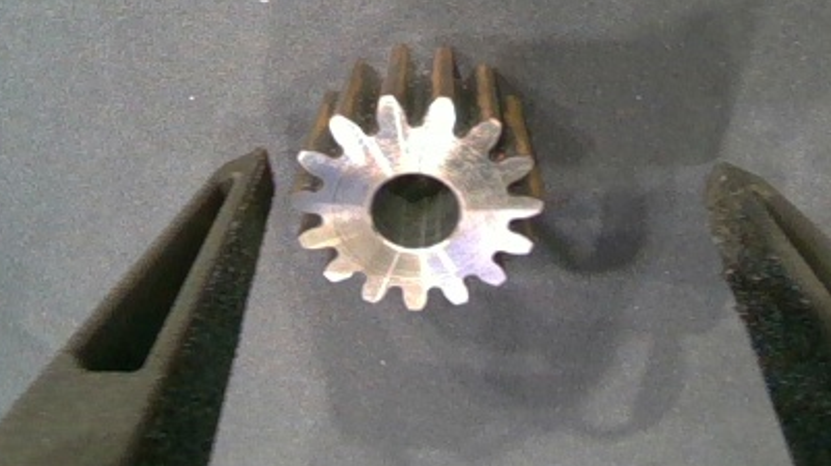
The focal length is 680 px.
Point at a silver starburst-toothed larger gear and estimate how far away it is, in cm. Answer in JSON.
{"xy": [413, 199], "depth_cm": 12.1}
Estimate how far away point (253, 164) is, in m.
0.12
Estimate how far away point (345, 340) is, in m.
0.16
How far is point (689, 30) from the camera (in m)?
0.12
